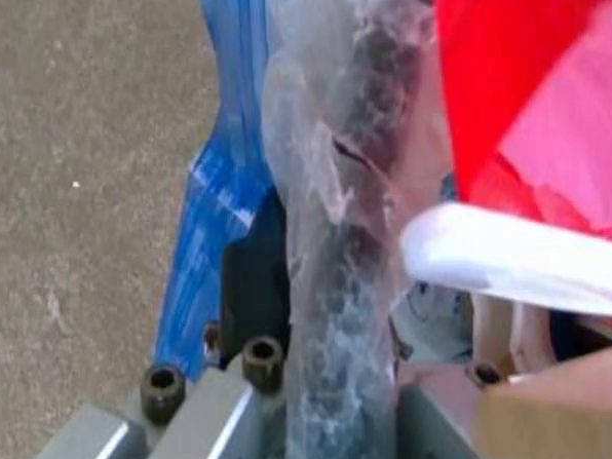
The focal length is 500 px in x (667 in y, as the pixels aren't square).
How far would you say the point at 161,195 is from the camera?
41.8 centimetres

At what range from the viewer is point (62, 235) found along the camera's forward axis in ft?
1.292

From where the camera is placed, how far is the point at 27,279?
38.3 centimetres

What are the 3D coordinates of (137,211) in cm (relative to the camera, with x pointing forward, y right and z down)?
(41.1, -14.4, -1.2)

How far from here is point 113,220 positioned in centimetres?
40.5

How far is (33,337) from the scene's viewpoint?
37.9 cm

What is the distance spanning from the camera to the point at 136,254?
0.406m

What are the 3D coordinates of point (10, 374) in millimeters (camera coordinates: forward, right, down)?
(371, -236, 87)

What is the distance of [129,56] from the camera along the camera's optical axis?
0.426 metres

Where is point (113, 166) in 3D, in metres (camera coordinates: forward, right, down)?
(0.411, -0.165, -0.041)

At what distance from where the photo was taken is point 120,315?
15.63 inches

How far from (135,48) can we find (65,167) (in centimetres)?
10.0

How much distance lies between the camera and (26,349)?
37.6cm
